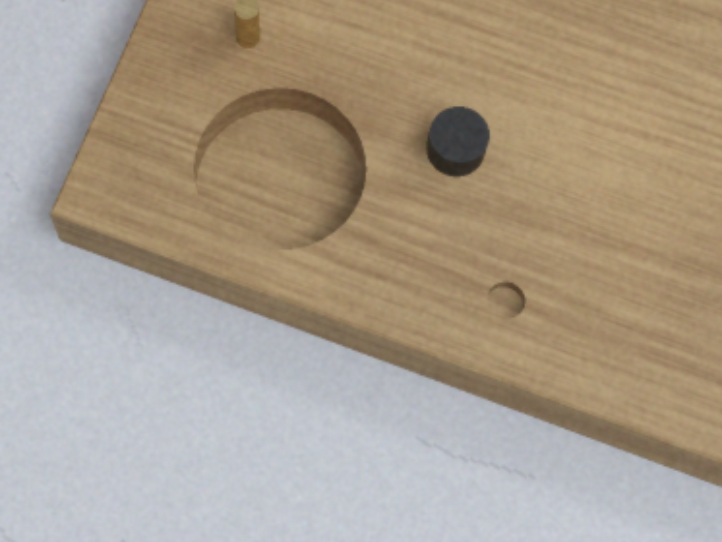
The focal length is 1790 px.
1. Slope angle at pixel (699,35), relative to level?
0°
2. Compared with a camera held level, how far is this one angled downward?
73°
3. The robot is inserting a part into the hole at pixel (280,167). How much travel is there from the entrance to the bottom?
1.0 cm
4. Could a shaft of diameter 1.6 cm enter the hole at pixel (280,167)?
yes
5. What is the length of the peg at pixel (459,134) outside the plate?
0.7 cm
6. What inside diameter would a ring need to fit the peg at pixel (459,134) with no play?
1.1 cm
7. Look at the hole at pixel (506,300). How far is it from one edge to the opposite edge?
0.7 cm
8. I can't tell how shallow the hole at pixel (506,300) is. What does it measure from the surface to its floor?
0.3 cm
